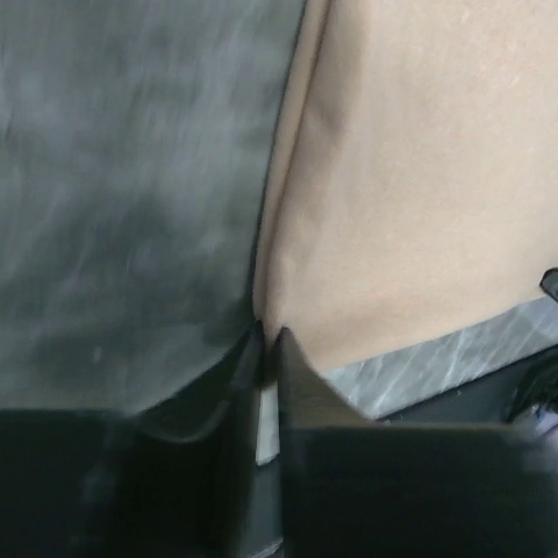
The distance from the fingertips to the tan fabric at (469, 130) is 0.11 m.
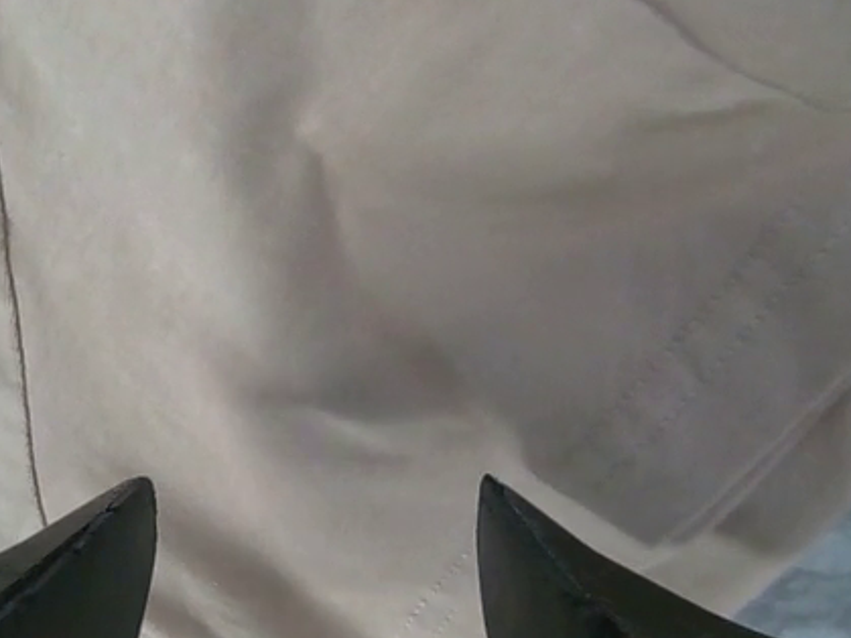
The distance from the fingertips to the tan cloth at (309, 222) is 0.06 m.
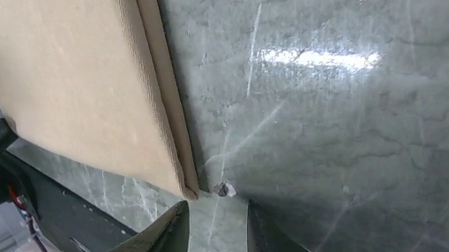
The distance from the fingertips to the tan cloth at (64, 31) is 0.12 m.
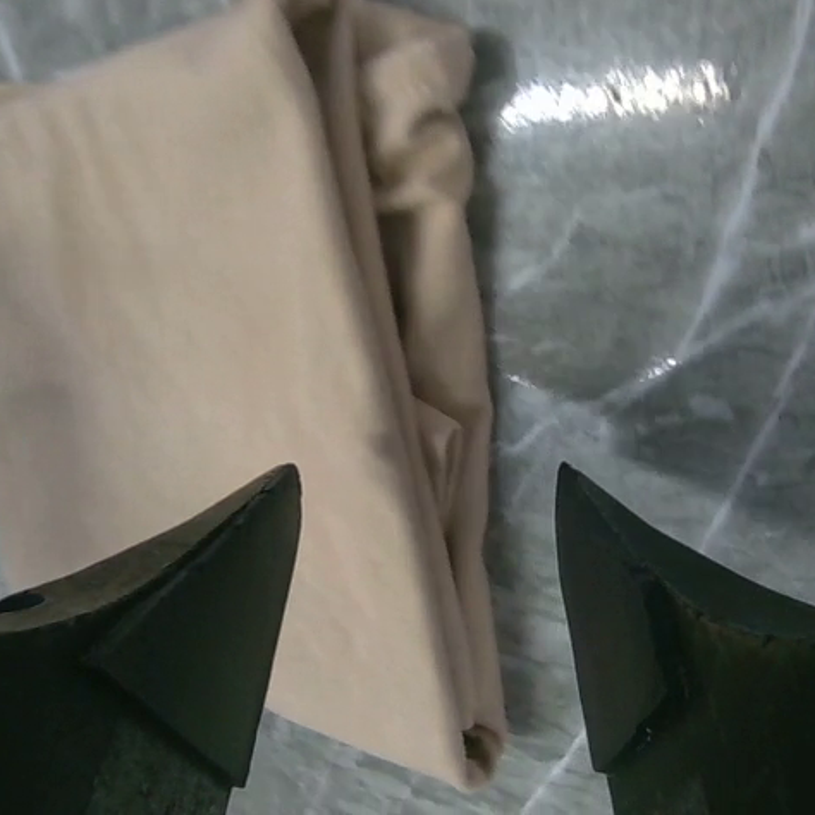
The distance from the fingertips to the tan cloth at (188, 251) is 0.09 m.
